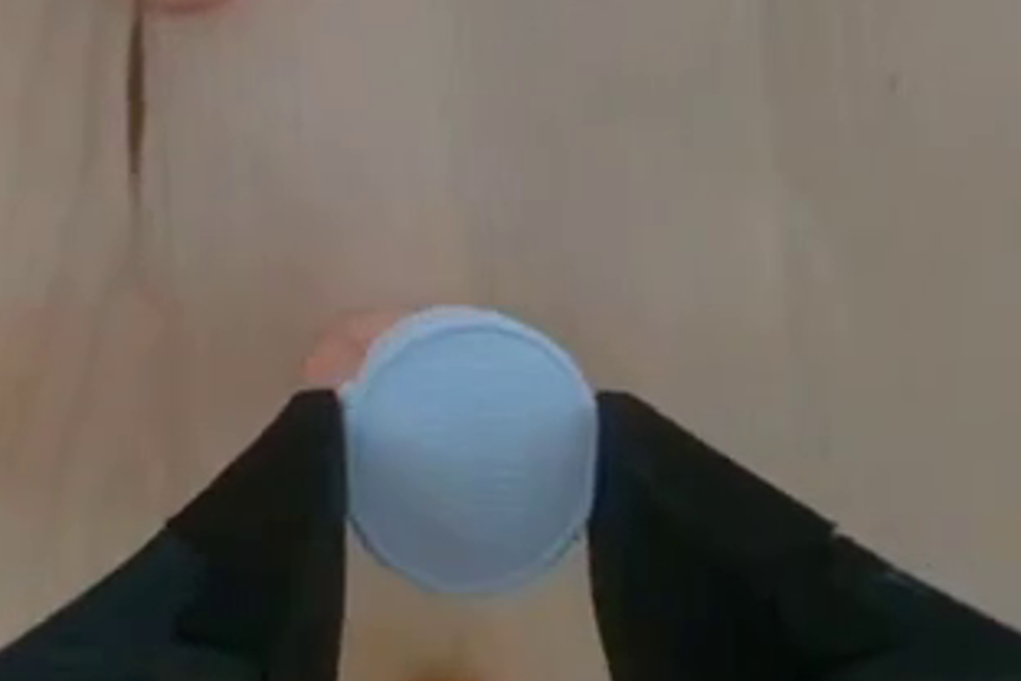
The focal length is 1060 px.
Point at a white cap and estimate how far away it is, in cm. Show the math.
Pixel: (472, 410)
Edges: (469, 309), (469, 594)
Size in the image = 594 - 309 = 285 px
Physical size ≈ 2.6 cm
Depth = focal length × physical size / size in the image = 1060 × 2.6 / 285 = 9.7 cm
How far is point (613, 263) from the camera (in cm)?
16.1
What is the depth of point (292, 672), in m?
0.068
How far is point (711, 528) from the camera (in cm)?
7.6
